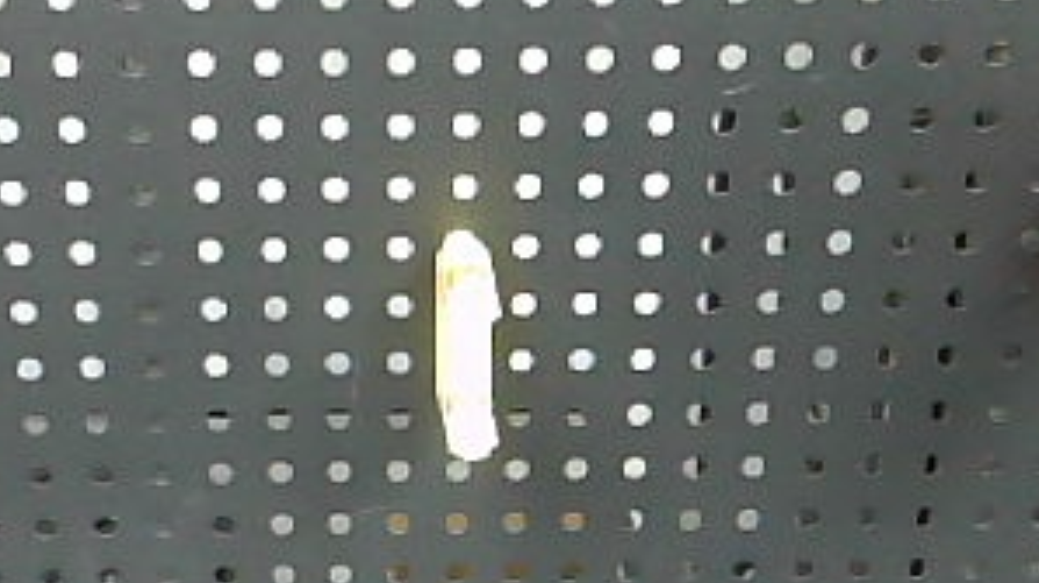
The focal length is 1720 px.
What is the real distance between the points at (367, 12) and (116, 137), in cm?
6.7
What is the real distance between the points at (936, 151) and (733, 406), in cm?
8.0
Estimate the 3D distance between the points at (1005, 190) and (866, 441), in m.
0.073
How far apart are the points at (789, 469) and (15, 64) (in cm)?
22.3
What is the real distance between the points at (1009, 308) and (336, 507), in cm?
18.2
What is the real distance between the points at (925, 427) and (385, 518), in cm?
14.5
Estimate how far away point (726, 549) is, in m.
0.466
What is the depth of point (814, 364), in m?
0.444
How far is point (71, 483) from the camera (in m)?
0.455
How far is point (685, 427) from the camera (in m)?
0.450
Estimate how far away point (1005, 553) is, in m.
0.473
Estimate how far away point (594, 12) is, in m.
0.403
